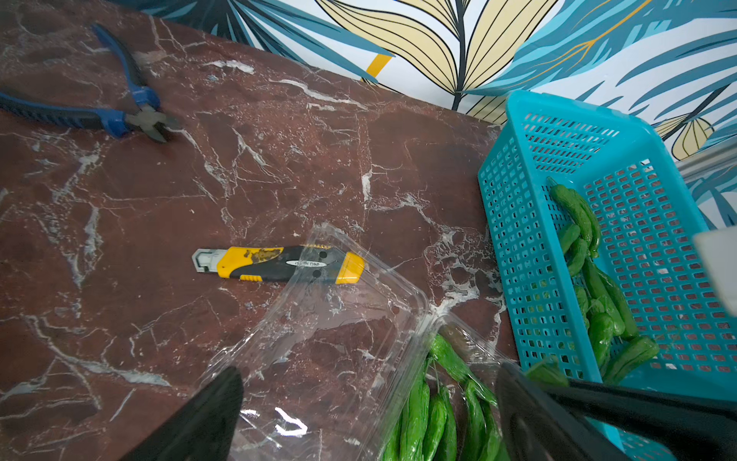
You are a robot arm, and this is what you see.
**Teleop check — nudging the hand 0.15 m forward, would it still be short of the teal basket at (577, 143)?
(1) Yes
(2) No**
(1)

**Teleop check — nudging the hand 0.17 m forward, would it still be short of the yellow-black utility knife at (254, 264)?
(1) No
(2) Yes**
(1)

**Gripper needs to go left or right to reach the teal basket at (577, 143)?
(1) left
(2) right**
(2)

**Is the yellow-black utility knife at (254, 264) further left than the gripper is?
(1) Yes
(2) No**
(1)

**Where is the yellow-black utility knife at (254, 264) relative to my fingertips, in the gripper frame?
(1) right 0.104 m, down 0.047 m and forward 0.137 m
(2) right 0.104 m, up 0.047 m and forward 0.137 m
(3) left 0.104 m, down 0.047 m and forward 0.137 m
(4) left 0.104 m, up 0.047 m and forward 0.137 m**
(3)

